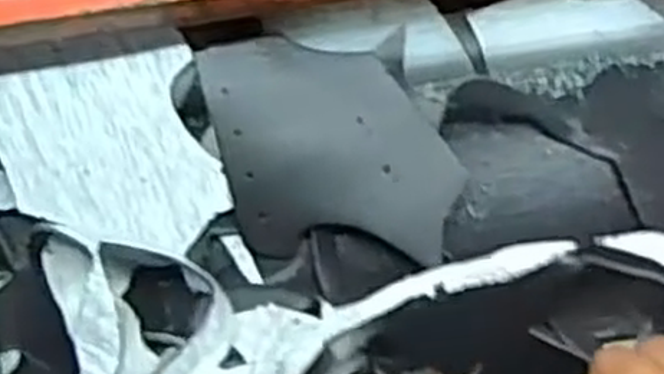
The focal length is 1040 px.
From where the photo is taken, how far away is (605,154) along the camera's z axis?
50.9cm

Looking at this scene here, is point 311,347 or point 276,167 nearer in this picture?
point 311,347

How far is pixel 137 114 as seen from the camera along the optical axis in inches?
18.91

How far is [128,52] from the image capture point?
18.92 inches

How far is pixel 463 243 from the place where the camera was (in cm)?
48.9

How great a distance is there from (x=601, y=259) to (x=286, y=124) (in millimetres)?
157

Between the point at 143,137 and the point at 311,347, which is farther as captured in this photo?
the point at 143,137

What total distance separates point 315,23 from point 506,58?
0.317ft

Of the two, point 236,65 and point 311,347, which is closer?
point 311,347

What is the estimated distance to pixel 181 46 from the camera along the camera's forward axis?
480mm

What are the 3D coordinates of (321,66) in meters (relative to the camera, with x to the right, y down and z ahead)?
(-0.005, -0.056, 0.486)

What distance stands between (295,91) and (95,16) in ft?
0.32

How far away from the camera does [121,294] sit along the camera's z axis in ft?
1.55

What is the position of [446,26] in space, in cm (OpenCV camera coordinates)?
(5.5, -7.7, 49.6)

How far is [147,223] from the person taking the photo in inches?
18.76

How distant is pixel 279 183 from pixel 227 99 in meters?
0.05

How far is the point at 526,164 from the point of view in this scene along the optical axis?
0.51 metres

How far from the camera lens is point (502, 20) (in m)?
0.51

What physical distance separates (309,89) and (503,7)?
109 millimetres

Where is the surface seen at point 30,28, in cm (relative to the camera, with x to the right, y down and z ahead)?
(-13.0, -6.9, 44.8)

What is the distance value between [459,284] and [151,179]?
0.15 meters
